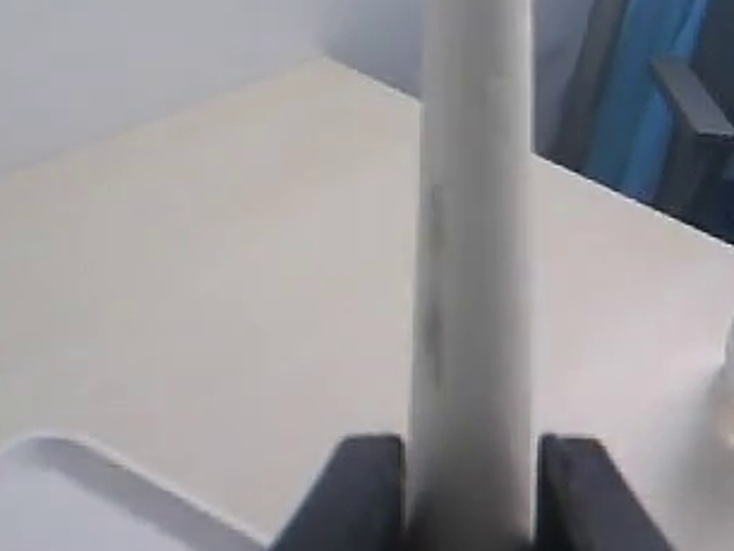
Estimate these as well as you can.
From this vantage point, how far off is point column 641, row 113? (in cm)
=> roughly 156.1 cm
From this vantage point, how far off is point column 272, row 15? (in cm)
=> roughly 95.4 cm
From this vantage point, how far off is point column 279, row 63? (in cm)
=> roughly 99.3 cm
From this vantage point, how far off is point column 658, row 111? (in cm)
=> roughly 156.3 cm
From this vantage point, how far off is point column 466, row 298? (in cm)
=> roughly 11.2 cm
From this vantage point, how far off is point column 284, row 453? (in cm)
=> roughly 62.6 cm
